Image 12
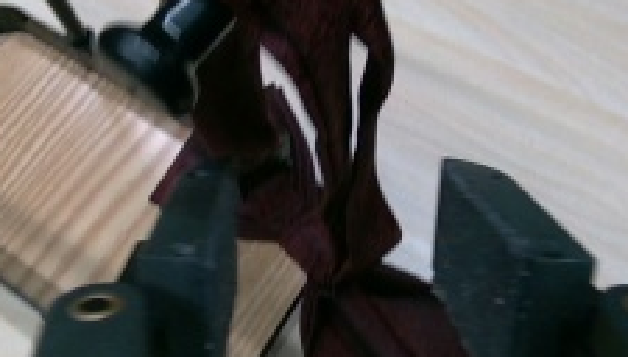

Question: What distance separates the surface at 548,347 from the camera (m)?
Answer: 0.08m

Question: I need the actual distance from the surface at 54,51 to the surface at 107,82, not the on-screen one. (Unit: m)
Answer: 0.03m

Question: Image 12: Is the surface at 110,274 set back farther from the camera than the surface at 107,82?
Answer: Nope

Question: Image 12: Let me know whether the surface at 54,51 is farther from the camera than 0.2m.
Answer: Yep

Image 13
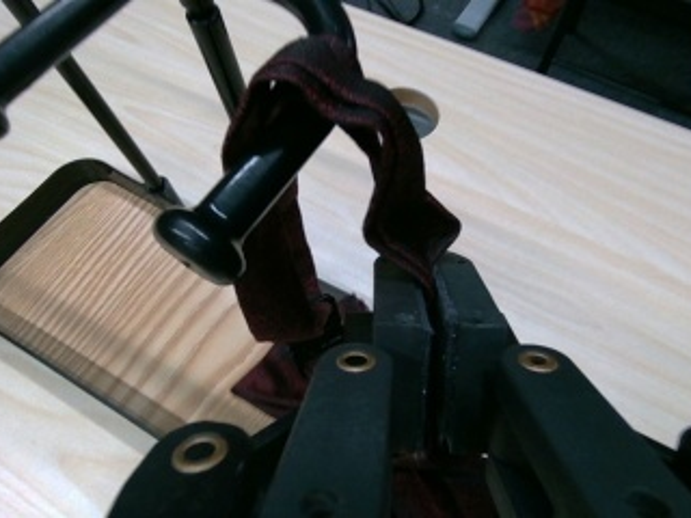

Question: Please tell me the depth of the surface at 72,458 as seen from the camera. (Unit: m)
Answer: 0.23m

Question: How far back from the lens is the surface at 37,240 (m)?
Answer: 0.28m

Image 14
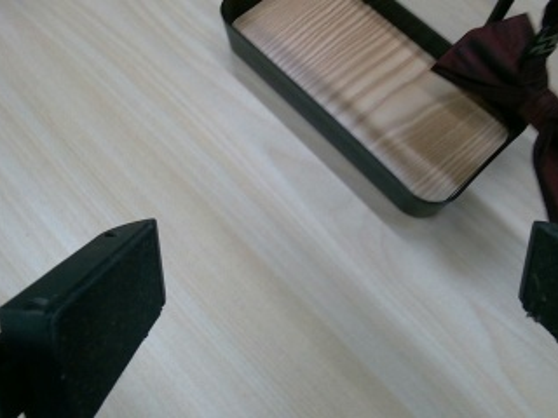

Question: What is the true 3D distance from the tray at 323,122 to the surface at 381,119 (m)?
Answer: 0.04m

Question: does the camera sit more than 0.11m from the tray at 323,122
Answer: Yep

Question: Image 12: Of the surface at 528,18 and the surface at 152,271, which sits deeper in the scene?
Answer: The surface at 528,18

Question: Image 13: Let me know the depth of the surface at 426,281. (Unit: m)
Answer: 0.09m

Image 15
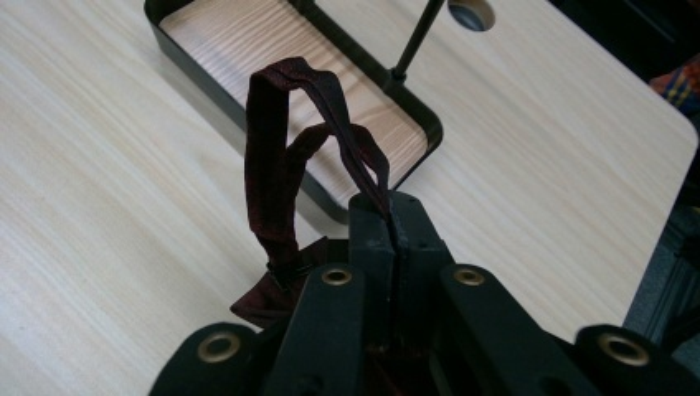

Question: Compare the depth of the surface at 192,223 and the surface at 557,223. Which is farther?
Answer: The surface at 557,223

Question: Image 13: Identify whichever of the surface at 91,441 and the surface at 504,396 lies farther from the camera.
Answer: The surface at 91,441

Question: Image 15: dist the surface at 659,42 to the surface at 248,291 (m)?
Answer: 1.06m

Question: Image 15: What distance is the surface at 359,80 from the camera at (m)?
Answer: 0.27m

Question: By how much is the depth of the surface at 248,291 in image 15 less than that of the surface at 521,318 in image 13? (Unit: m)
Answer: 0.04m

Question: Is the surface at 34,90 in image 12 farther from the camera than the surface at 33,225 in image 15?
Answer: Yep

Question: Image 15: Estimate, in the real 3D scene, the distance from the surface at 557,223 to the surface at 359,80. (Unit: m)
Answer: 0.19m

